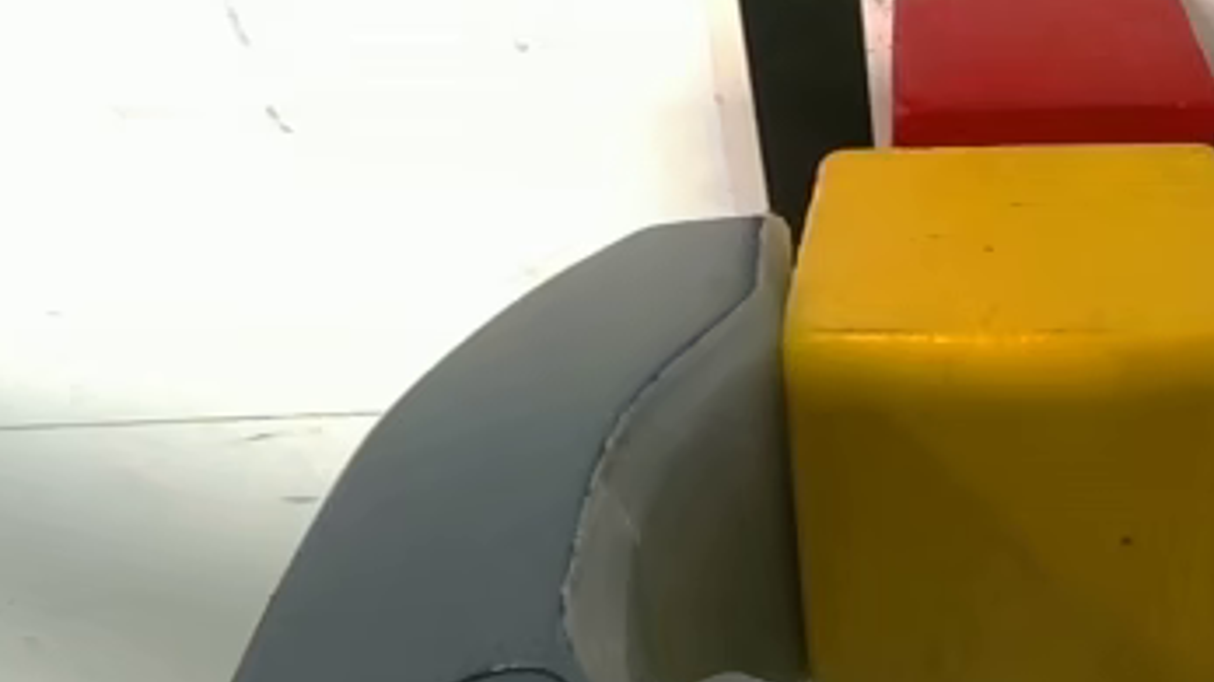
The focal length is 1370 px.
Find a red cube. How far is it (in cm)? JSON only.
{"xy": [1054, 64], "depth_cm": 17.5}
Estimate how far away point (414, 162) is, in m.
0.222
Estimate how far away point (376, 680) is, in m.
0.076
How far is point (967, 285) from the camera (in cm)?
11.3
